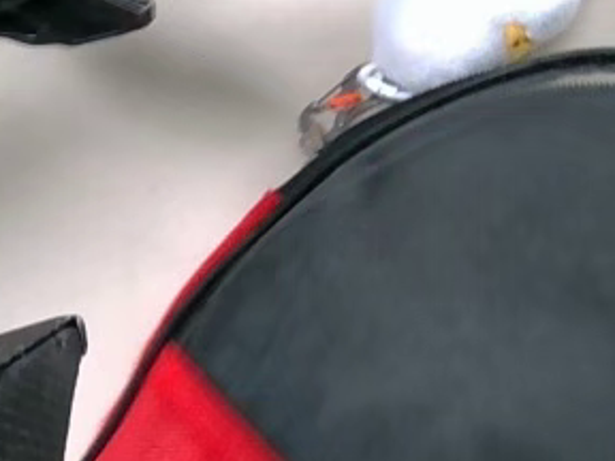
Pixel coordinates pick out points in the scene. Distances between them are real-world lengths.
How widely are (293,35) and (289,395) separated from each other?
0.492 ft

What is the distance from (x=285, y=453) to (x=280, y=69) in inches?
5.81

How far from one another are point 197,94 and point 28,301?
94mm

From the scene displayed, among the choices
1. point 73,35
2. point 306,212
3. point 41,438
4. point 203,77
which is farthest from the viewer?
point 203,77

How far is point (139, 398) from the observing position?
208mm

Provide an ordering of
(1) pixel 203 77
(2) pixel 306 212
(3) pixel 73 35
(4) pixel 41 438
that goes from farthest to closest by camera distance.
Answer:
(1) pixel 203 77, (2) pixel 306 212, (3) pixel 73 35, (4) pixel 41 438

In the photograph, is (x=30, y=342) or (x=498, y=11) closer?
(x=30, y=342)

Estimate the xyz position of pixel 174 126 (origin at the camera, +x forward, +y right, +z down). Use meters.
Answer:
(0.288, -0.046, -0.036)

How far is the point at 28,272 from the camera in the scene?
263 millimetres

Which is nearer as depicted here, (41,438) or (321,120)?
(41,438)

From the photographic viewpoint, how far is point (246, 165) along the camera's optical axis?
27.0cm

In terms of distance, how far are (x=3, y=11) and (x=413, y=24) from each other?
0.128 metres

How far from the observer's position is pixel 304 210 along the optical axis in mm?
235

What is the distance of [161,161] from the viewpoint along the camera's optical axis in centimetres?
28.0

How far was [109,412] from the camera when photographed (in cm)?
21.9

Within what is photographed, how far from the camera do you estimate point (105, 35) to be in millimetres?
179

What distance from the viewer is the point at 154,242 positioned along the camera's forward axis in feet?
0.847

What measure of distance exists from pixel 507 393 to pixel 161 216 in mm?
124

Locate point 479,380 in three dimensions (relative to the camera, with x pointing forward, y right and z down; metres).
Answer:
(0.196, 0.040, 0.035)

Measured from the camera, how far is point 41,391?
0.287 ft

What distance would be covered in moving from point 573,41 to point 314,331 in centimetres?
13.2

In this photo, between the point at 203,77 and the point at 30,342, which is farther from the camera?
the point at 203,77

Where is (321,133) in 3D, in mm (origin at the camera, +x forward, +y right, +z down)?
(265, 4, -30)
